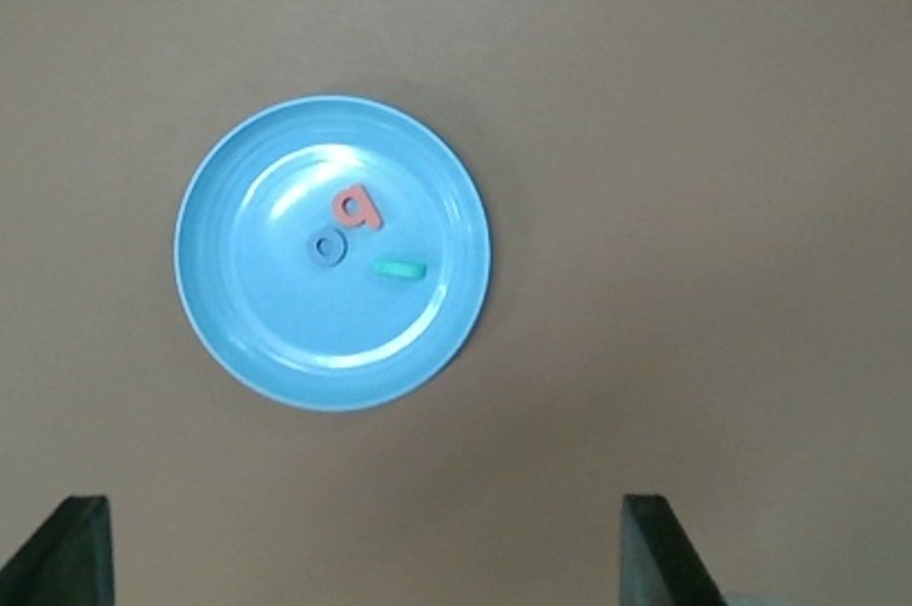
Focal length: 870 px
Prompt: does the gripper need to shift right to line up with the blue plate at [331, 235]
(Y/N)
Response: N.

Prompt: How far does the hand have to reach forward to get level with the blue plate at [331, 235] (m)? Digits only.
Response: 0.391

